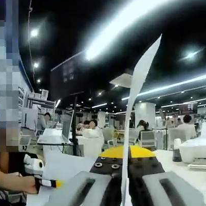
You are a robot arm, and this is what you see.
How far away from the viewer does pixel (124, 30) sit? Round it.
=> I'd estimate 185 centimetres.
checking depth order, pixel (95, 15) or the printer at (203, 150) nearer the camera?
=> I'd say the printer at (203, 150).
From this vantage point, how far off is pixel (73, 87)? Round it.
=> 86 centimetres from the camera.
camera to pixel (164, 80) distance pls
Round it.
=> Looks like 350 centimetres.
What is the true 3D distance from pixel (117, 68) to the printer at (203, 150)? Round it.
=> roughly 310 centimetres
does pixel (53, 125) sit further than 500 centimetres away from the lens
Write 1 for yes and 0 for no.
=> 0
